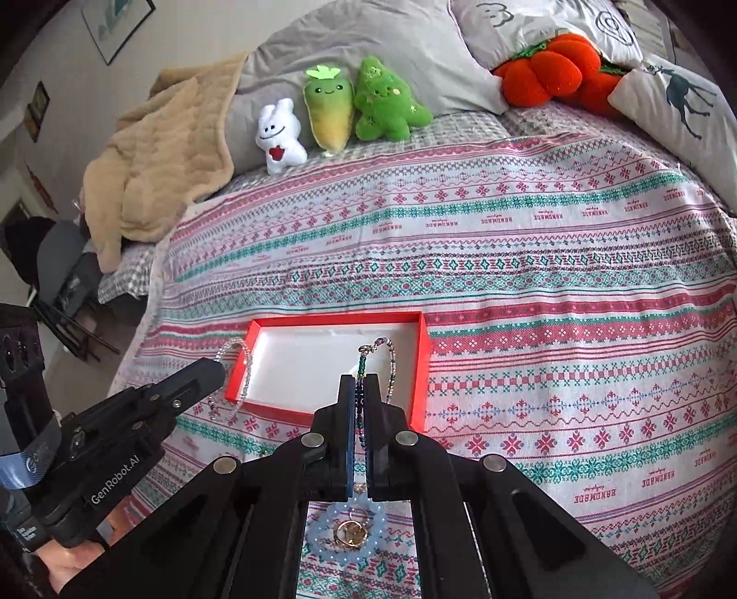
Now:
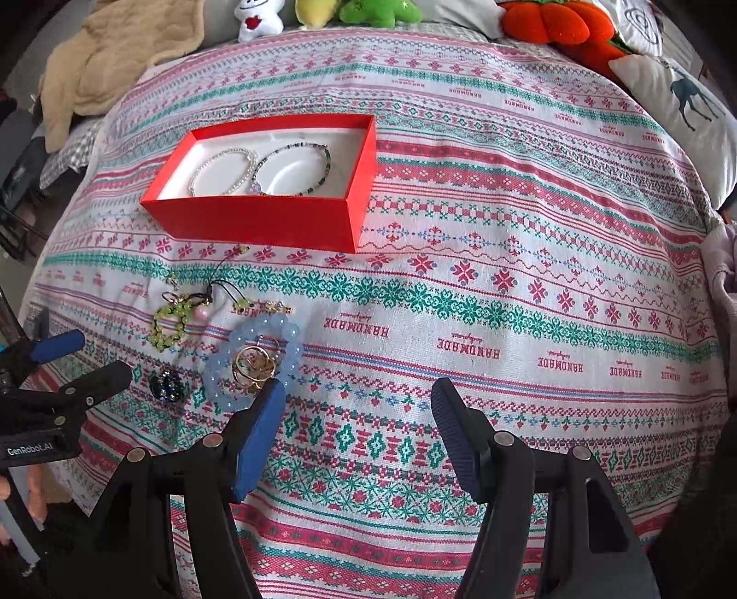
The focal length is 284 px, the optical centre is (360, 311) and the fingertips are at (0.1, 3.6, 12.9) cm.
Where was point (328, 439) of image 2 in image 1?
[409, 579]
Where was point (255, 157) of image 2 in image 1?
[322, 357]
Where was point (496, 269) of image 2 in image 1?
[539, 434]
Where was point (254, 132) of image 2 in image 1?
[315, 326]
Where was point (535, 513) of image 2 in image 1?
out of view
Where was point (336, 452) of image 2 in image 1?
[415, 586]
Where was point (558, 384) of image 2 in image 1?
[592, 511]
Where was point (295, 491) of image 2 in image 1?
out of view
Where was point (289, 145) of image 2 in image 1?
[352, 348]
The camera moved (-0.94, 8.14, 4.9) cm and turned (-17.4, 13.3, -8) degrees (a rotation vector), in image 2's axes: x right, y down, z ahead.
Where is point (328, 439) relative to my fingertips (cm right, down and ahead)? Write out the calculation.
Match in image 1: (409, 579)
Lens distortion: too large to triangulate
Estimated depth ≈ 15.1 cm
Right of the camera ≈ -1.9 cm
Down from the camera ≈ 7.4 cm
From the fingertips = (right, down, depth) − fingertips = (-1.9, 7.4, 15.1) − (0.1, 3.6, 12.9) = (-2.0, 3.8, 2.2) cm
Would closing now pinch that exact spot? no
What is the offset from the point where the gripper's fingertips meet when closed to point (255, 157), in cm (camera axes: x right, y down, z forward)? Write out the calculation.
Match in image 1: (322, 357)
Lens distortion: too large to triangulate
Estimated depth ≈ 19.6 cm
Right of the camera ≈ -8.6 cm
Down from the camera ≈ -12.5 cm
From the fingertips = (right, down, depth) − fingertips = (-8.6, -12.5, 19.6) − (0.1, 3.6, 12.9) = (-8.7, -16.1, 6.7) cm
Would closing now pinch that exact spot? no
